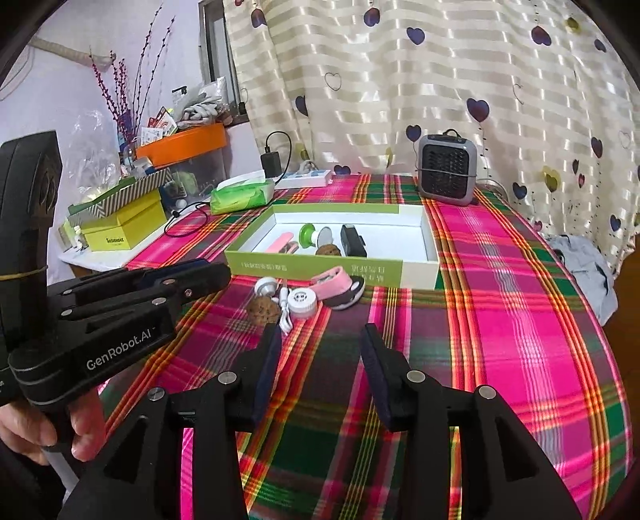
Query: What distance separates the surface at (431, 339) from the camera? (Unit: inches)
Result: The depth is 7.5 inches.
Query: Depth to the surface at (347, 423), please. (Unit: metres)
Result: Maybe 0.143 metres.
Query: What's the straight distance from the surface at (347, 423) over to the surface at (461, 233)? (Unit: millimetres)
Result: I get 316 millimetres.
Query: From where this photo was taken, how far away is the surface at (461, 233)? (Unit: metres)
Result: Its depth is about 0.330 metres.
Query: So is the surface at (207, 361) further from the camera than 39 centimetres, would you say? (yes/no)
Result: No
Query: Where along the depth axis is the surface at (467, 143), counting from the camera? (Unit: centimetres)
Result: Looks like 34.7 centimetres.
